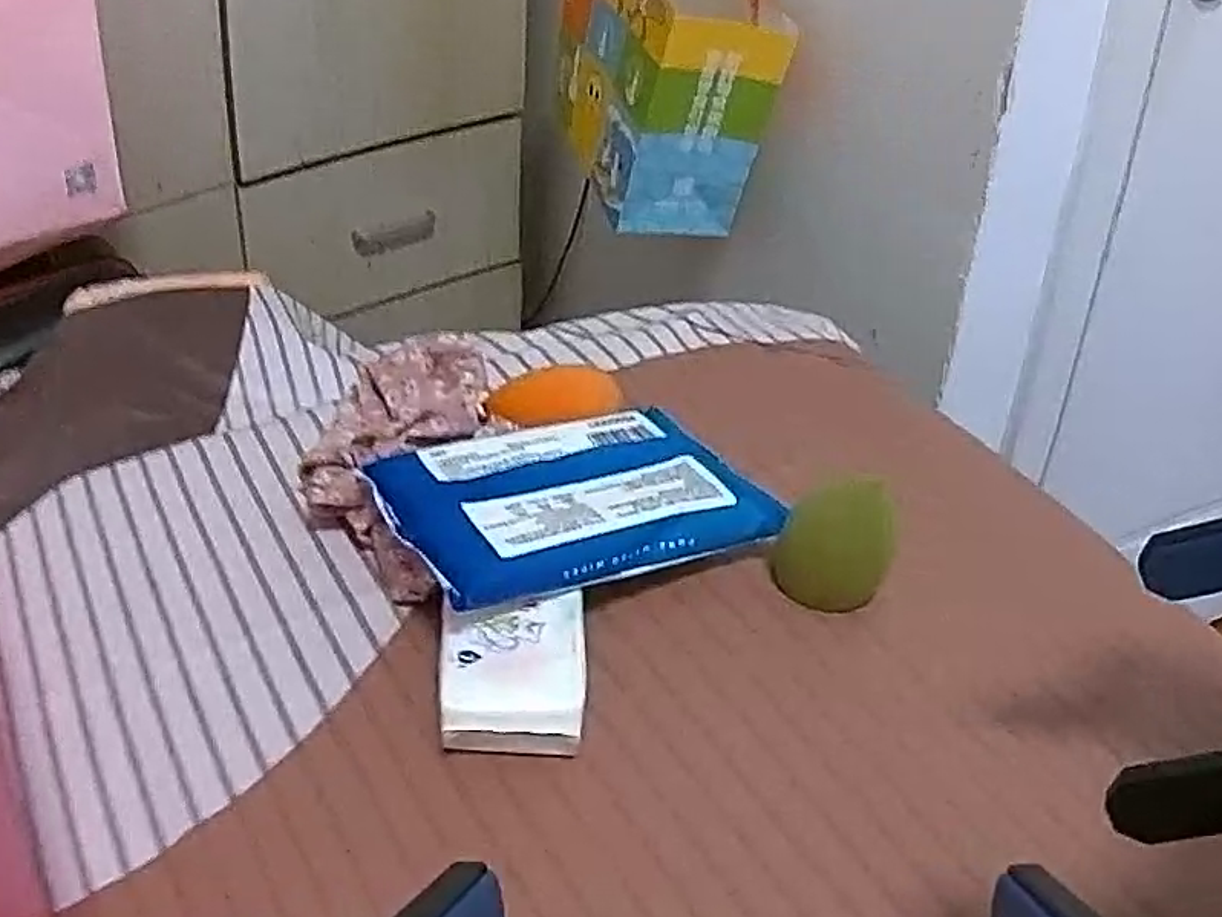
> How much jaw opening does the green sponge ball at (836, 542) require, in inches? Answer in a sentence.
My estimate is 1.5 in.
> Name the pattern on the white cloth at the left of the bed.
Dark stripes
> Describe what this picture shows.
A blue pack of wipes, a white pack, a crumpled floral cloth and two smooth rounded objects, one orange and one green, lie on a brown bed cover, with drawers and a colourful bag behind.
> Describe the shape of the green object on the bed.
Teardrop with a pointed top
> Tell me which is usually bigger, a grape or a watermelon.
A watermelon
